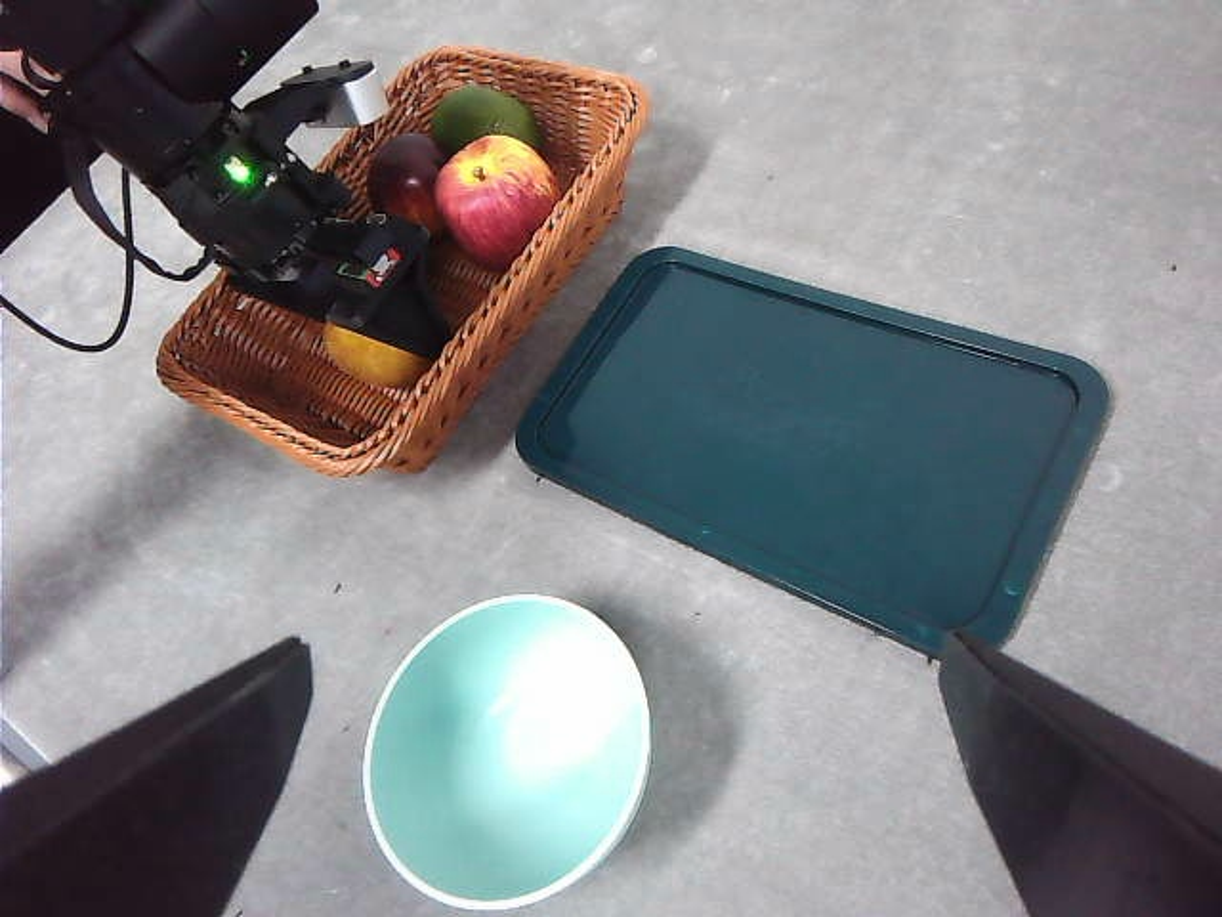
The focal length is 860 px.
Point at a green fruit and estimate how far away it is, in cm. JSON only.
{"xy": [484, 117], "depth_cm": 53.7}
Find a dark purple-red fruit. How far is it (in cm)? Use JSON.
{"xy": [405, 178], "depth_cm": 52.2}
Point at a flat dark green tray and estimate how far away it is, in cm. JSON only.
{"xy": [823, 440], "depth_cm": 43.1}
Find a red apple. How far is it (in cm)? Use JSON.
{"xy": [497, 193], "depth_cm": 48.1}
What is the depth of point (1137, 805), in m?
0.081
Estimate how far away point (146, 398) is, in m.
0.580
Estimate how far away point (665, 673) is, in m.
0.398
